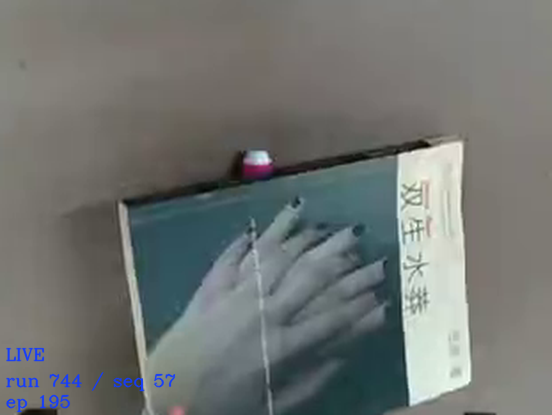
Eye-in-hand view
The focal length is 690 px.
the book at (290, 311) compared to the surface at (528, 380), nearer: the book at (290, 311)
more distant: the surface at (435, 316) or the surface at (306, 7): the surface at (435, 316)
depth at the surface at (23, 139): 332 mm
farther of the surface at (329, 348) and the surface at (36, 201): the surface at (329, 348)
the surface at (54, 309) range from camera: 357 mm
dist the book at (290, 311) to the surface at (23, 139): 164 mm
